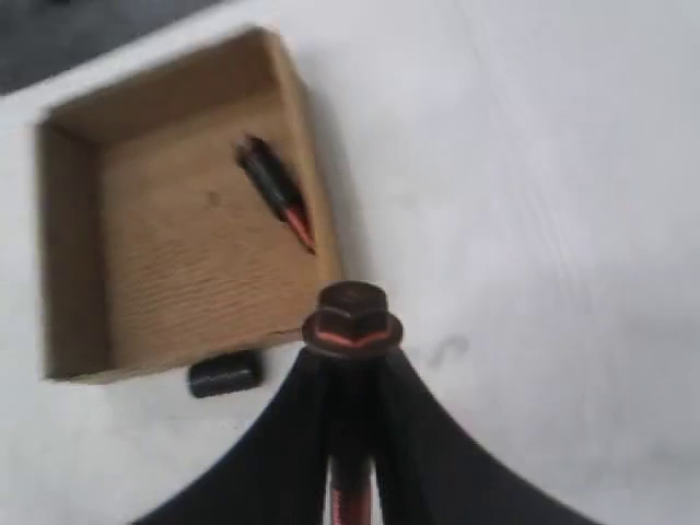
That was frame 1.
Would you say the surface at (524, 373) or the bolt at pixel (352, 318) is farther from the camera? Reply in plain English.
The surface at (524, 373) is more distant.
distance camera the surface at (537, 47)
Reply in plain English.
Looks like 28.7 cm.
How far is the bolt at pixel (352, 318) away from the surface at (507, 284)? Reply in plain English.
That's roughly 17.8 cm.
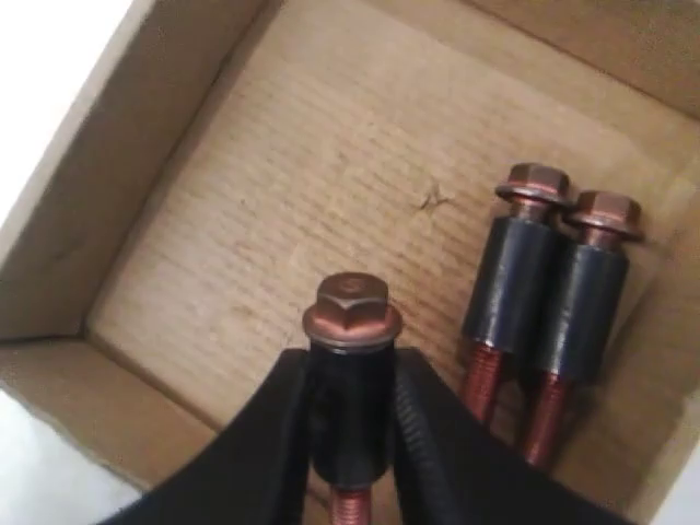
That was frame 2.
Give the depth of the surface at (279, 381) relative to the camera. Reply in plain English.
It's 9.8 cm away.
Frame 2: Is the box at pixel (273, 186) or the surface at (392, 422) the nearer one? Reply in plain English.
The surface at (392, 422) is closest.
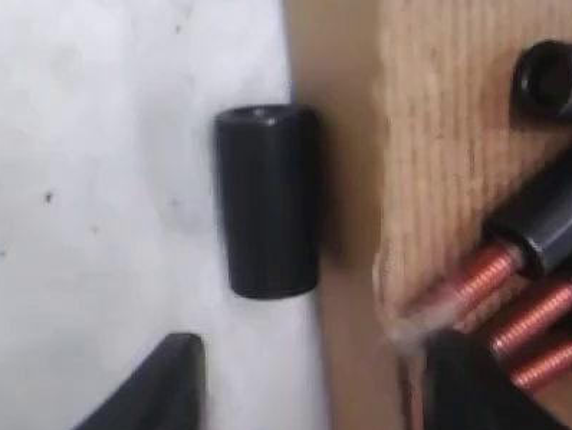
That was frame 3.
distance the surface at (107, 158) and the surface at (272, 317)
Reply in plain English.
Roughly 5.0 cm.
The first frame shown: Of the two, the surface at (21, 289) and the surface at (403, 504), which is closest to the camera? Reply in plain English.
It's the surface at (403, 504).
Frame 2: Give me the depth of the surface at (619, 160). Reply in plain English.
The depth is 15.7 cm.
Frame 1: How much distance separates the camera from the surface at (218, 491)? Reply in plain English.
About 6.7 cm.
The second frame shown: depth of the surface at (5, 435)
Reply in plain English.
The camera is 17.2 cm from the surface at (5, 435).
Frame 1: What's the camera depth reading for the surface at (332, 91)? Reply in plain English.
Roughly 31.3 cm from the viewpoint.
